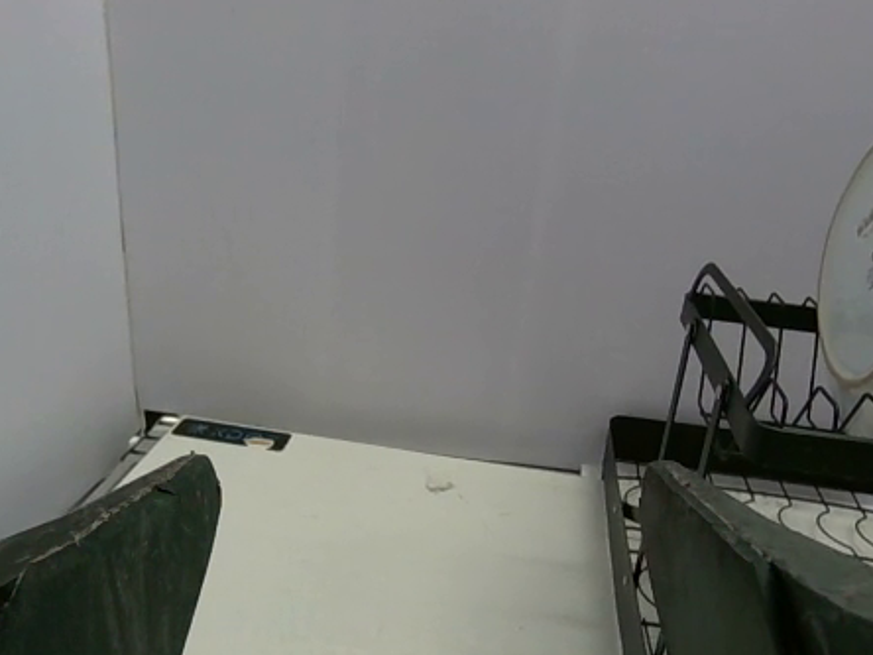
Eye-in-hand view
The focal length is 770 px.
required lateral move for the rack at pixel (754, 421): right
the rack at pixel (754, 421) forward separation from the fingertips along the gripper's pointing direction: 0.121 metres
